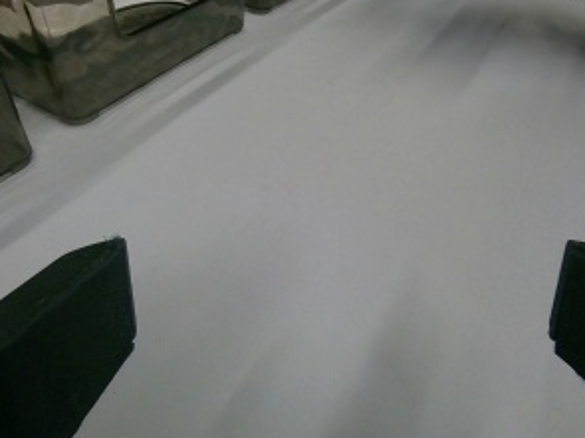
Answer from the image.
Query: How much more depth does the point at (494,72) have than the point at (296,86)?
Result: 1.8 inches.
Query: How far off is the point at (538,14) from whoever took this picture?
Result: 15.4 inches.
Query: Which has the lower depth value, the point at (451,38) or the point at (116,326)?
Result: The point at (116,326).
